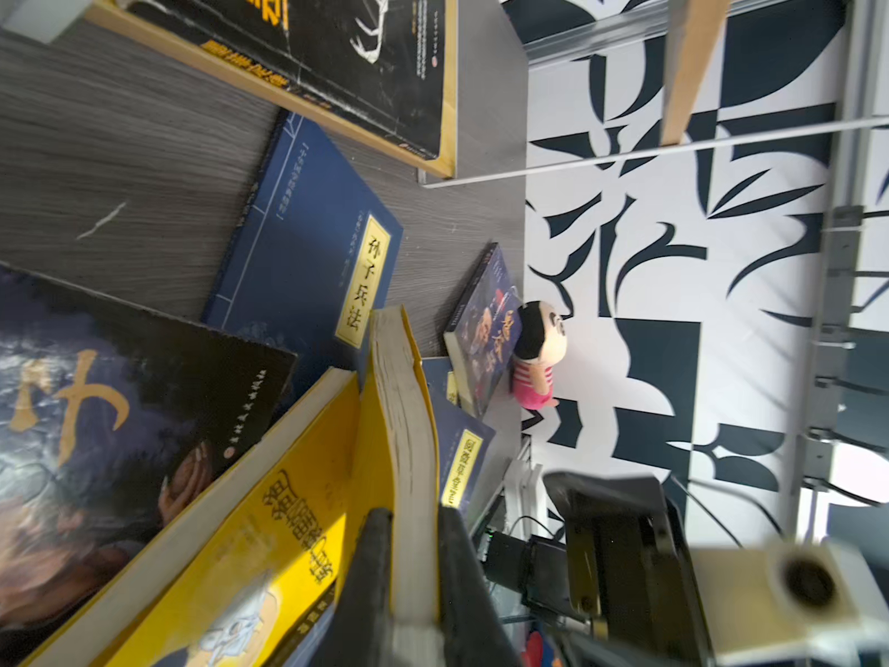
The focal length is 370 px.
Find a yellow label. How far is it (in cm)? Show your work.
Position in the image: (364, 281)
Endpoints: (347, 342), (381, 225)
Size in pixels = sqrt((381 - 347)^2 + (342 - 225)^2) = 122 px
Real size: about 9.0 cm
Depth = focal length * real size / size in pixels = 370 * 9.0 / 122 = 27.3 cm
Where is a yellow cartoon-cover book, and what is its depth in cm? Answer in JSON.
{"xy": [260, 573], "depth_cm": 18.9}
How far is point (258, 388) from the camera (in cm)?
18.3
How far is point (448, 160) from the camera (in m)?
0.33
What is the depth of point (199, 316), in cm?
18.5
